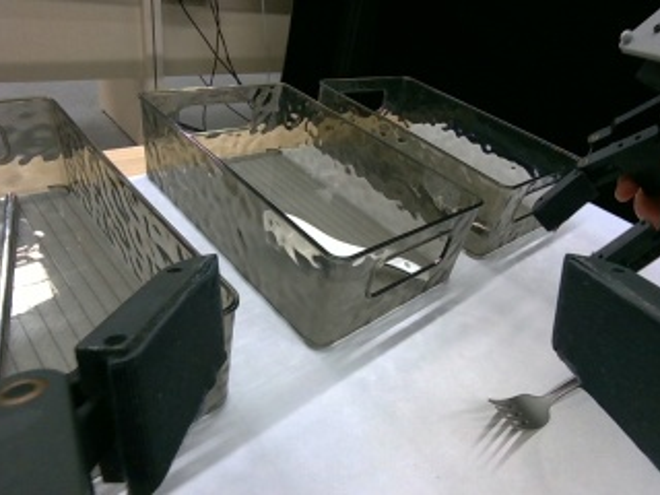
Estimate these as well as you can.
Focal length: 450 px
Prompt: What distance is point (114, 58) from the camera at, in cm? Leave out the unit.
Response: 122.5

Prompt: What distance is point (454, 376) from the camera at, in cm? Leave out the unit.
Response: 28.9

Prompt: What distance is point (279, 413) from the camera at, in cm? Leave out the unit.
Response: 24.9

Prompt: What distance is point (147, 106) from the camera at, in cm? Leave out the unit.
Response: 37.1

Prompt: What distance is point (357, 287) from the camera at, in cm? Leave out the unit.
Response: 27.0

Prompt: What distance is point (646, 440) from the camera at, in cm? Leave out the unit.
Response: 7.1

